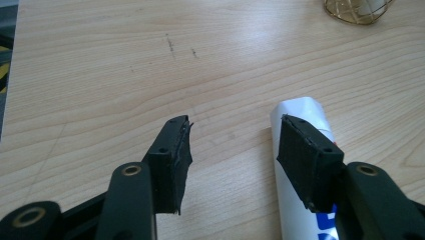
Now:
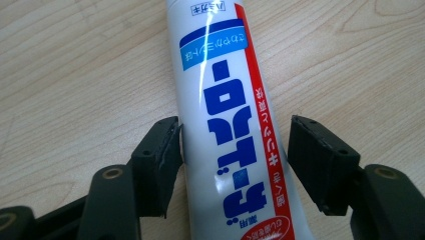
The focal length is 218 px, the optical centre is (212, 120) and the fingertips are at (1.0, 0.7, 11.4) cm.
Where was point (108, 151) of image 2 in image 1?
out of view
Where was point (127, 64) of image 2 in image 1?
[230, 168]
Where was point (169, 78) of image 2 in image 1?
[271, 182]
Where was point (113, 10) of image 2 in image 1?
[221, 124]
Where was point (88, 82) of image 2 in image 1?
[197, 178]
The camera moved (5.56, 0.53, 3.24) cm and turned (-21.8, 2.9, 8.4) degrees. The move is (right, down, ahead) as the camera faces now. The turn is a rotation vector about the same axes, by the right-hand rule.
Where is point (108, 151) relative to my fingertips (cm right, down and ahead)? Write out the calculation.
Match in image 1: out of view, so can't triangulate
Estimated depth ≈ 11.9 cm
Right of the camera = (x - centre x) × depth / focal length = (108 - 212) × 11.9 / 218 = -5.7 cm
Down from the camera = (y - centre y) × depth / focal length = (151 - 120) × 11.9 / 218 = 1.7 cm
From the fingertips = (right, down, depth) - fingertips = (-5.7, 1.7, 11.9) - (1.0, 0.7, 11.4) = (-6.7, 1.0, 0.5) cm
Between the fingers? no
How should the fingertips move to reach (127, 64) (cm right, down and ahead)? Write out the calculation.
Match in image 1: (230, 168)
Lens distortion: small
Without the rotation = (230, 168) rotated by (21.8, -2.9, -8.4) degrees = (219, 82)
Shift in x = 219 - 127 = 92 px
Pixels from centre = 219 - 212 = 7 px
Depth = (focal length × move right - pixels from centre × move ahead) / shift = (218 × 5.56 - 7 × 3.24) / 92 = (1212.08 - 22.68) / 92 = 1189.4 / 92 = 12.9 cm
Right of the camera = (x - centre x) × depth / focal length = (127 - 212) × 12.9 / 218 = -5.0 cm
Down from the camera = (y - centre y) × depth / focal length = (64 - 120) × 12.9 / 218 = -3.3 cm
From the fingertips = (right, down, depth) - fingertips = (-5.0, -3.3, 12.9) - (1.0, 0.7, 11.4) = (-6.0, -4.0, 1.5) cm
Between the fingers? no
